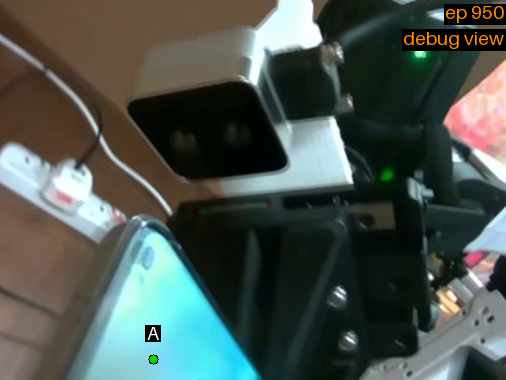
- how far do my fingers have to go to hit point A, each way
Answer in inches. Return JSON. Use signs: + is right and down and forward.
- {"right_in": -0.9, "down_in": -0.4, "forward_in": -0.3}
